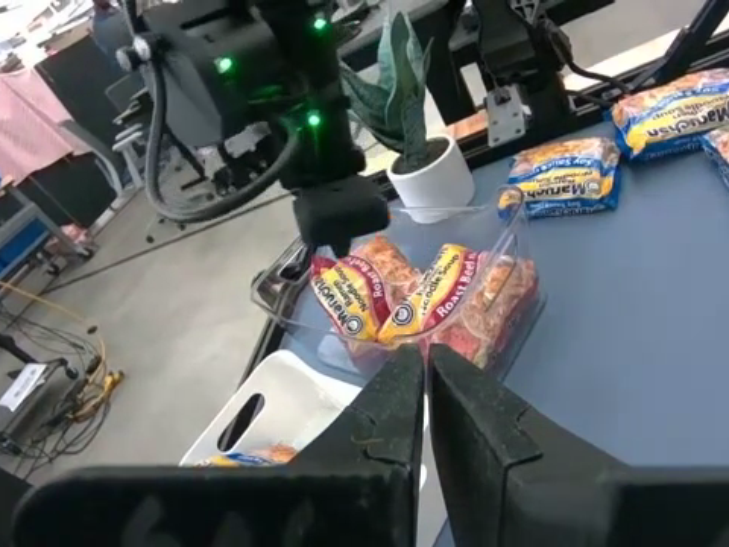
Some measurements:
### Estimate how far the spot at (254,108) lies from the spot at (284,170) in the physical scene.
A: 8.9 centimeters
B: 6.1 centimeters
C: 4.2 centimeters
B

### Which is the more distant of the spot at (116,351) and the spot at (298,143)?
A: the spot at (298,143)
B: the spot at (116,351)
B

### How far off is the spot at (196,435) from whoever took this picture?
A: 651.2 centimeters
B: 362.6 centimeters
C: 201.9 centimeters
C

